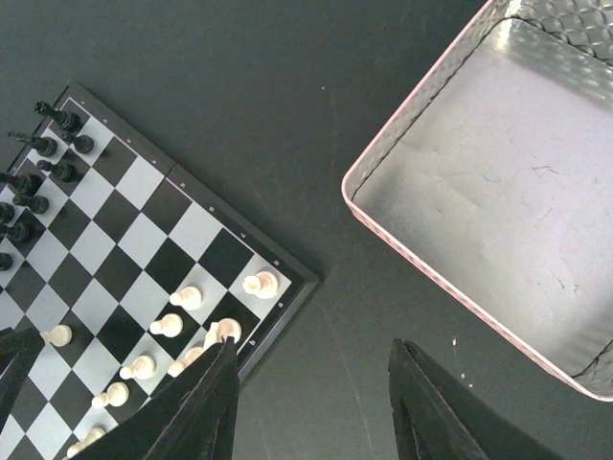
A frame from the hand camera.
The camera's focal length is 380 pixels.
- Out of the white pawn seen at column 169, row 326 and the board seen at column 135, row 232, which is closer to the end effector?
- the white pawn
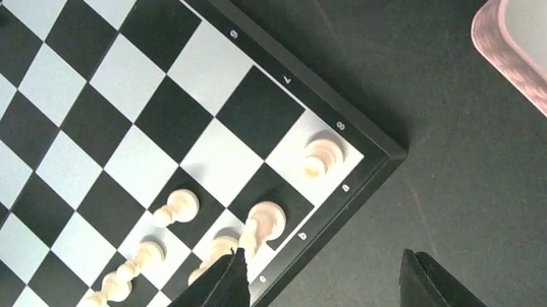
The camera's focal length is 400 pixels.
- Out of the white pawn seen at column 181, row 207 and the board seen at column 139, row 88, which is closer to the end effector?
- the white pawn
